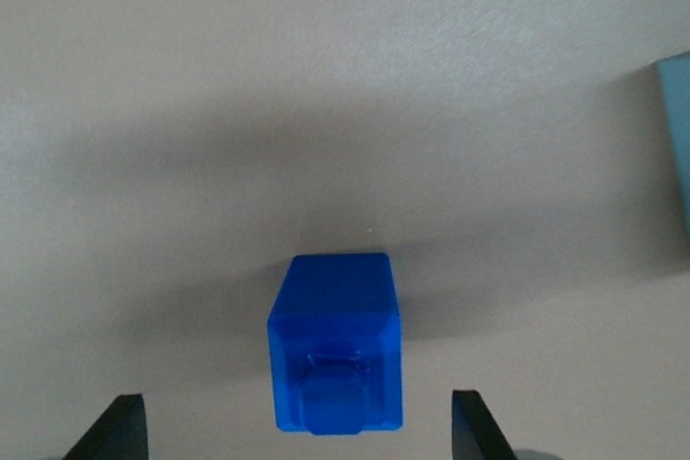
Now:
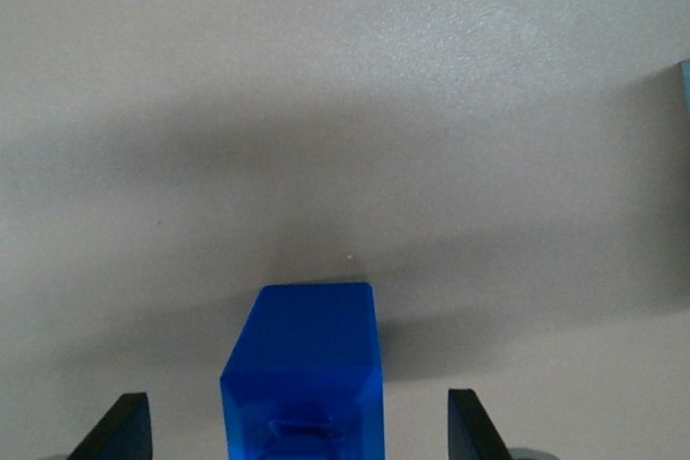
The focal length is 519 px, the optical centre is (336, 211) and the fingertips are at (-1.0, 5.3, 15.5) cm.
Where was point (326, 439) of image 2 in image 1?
[355, 368]
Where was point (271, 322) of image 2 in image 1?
[305, 282]
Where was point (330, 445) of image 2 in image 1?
[359, 372]
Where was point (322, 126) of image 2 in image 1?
[347, 117]
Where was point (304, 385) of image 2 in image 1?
[336, 326]
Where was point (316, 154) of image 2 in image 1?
[340, 142]
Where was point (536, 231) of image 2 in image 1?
[532, 208]
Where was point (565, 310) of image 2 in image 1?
[558, 278]
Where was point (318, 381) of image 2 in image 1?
[348, 322]
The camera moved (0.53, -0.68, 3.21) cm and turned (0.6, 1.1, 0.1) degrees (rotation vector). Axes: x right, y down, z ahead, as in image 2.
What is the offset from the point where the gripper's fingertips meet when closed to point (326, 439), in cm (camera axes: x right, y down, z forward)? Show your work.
In image 1: (355, 368)
Lens distortion: small
Without the rotation = (355, 368) rotated by (-0.6, -1.1, -0.1) degrees = (345, 374)
Disparity in y = 374 - 439 = -65 px
Pixels from centre = 374 - 211 = 163 px
Depth = (focal length * move down - pixels from centre * move ahead) / disparity = (519 * (-0.68) - 163 * 3.21) / (-65) = (-352.92 - 523.23) / (-65) = -876.15 / (-65) = 13.5 cm
Right of the camera = (x - centre x) * depth / focal length = (326 - 336) * 13.5 / 519 = -0.3 cm
Down from the camera = (y - centre y) * depth / focal length = (439 - 211) * 13.5 / 519 = 5.9 cm
Offset = (right, down, depth) - fingertips = (-0.3, 5.9, 13.5) - (-1.0, 5.3, 15.5) = (0.7, 0.6, -2.0) cm
Would closing now pinch that exact spot? yes
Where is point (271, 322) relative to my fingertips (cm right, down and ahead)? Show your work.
In image 1: (305, 282)
Lens distortion: small
Without the rotation = (305, 282) rotated by (-0.6, -1.1, -0.1) degrees = (295, 288)
Disparity in y = 288 - 322 = -34 px
Pixels from centre = 288 - 211 = 77 px
Depth = (focal length * move down - pixels from centre * move ahead) / disparity = (519 * (-0.68) - 77 * 3.21) / (-34) = (-352.92 - 247.17) / (-34) = -600.09 / (-34) = 17.6 cm
Right of the camera = (x - centre x) * depth / focal length = (271 - 336) * 17.6 / 519 = -2.2 cm
Down from the camera = (y - centre y) * depth / focal length = (322 - 211) * 17.6 / 519 = 3.8 cm
Offset = (right, down, depth) - fingertips = (-2.2, 3.8, 17.6) - (-1.0, 5.3, 15.5) = (-1.2, -1.5, 2.1) cm
Would closing now pinch that exact spot? no
